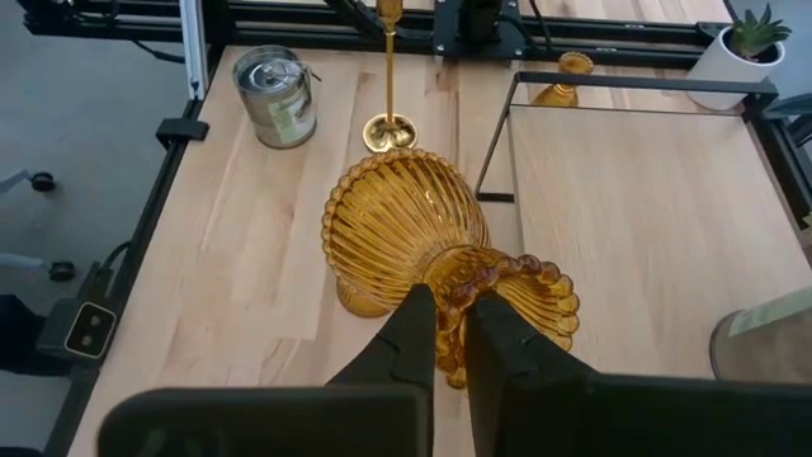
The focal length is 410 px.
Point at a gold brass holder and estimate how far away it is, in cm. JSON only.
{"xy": [387, 135], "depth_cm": 51.4}
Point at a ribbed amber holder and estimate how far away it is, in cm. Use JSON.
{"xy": [404, 229], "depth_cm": 14.4}
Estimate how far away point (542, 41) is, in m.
0.592
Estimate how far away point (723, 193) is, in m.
0.308
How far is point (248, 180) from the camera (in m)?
0.484
